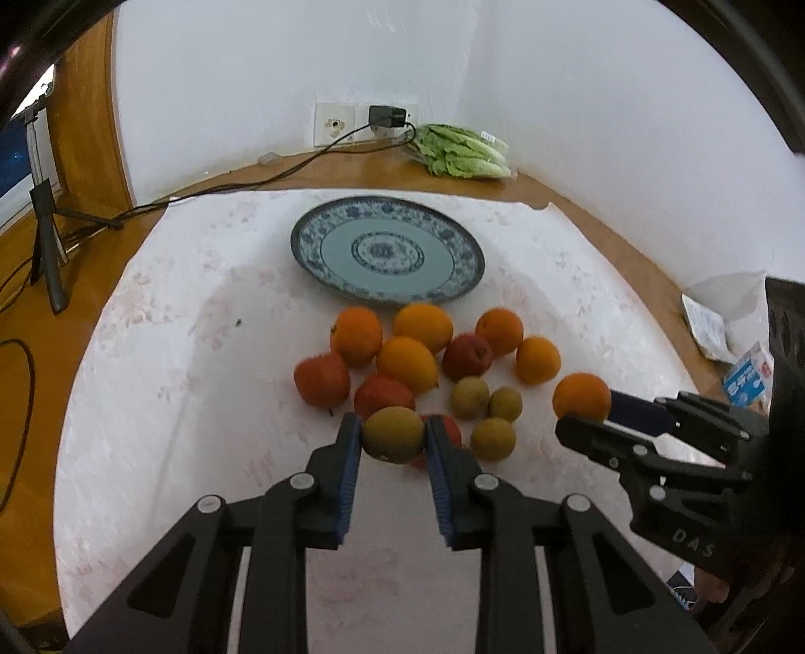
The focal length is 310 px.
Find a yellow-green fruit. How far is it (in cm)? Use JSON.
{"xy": [392, 436], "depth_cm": 11.0}
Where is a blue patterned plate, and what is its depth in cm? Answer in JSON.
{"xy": [387, 250], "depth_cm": 27.7}
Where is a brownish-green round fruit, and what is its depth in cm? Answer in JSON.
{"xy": [507, 400], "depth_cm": 17.6}
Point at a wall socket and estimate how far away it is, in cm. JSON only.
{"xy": [336, 118], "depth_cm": 45.5}
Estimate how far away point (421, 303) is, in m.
0.225
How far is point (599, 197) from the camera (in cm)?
50.6
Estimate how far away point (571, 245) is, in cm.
36.8
